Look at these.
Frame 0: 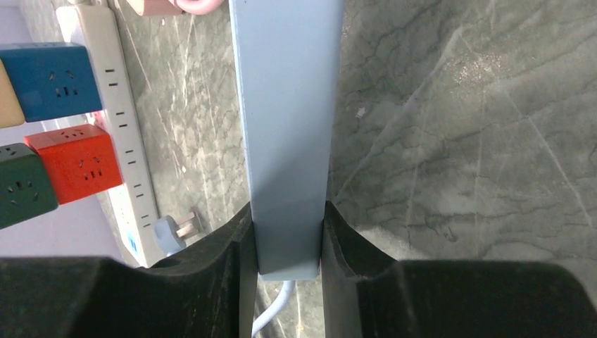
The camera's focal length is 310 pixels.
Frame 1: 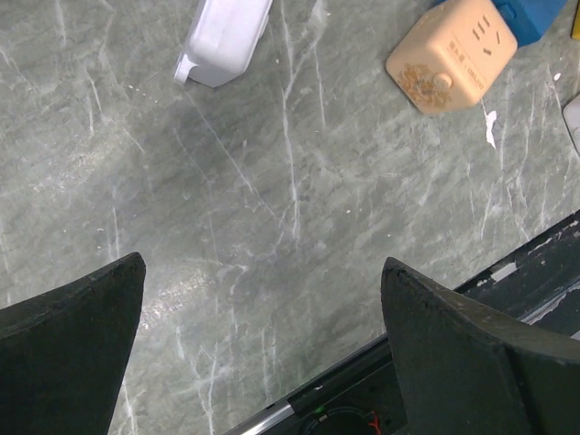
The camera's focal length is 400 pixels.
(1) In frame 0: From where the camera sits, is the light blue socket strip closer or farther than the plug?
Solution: closer
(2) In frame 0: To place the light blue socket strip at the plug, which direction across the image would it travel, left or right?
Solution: left
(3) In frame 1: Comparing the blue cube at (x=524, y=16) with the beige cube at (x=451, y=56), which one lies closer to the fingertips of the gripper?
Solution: beige cube
